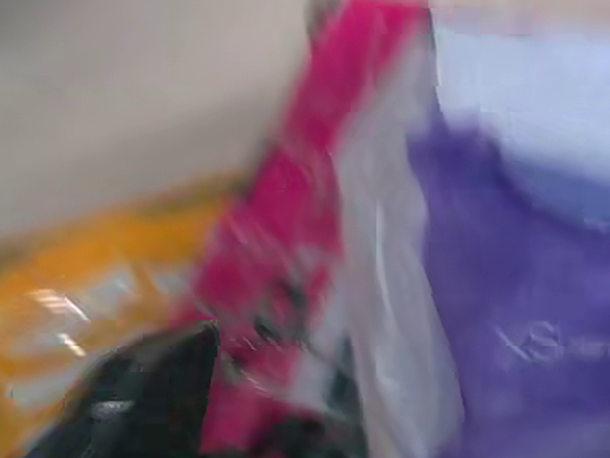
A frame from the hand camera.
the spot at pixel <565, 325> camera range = 10 centimetres.
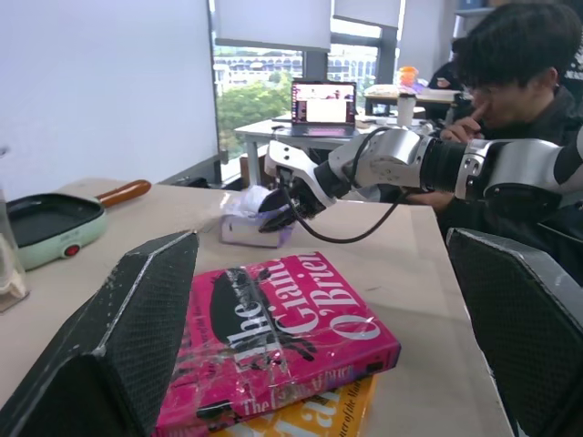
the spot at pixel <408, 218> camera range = 65 centimetres.
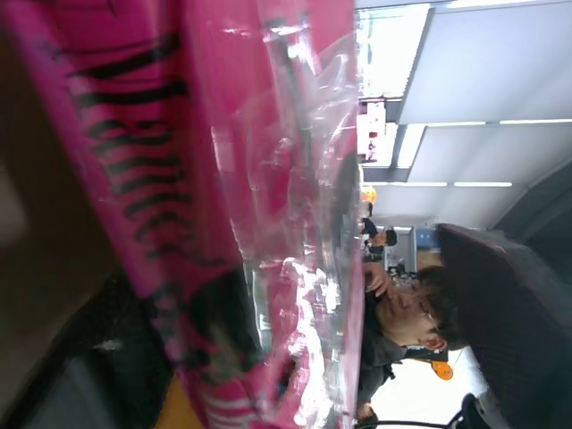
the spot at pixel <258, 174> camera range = 6 centimetres.
